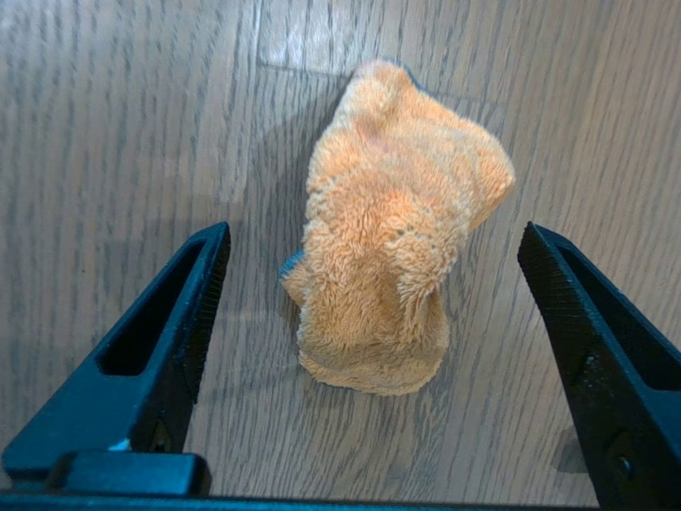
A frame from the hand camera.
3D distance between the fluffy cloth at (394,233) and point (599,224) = 7.3 inches
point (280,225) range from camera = 9.1 inches
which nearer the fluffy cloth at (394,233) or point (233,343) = the fluffy cloth at (394,233)
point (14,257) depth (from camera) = 8.2 inches
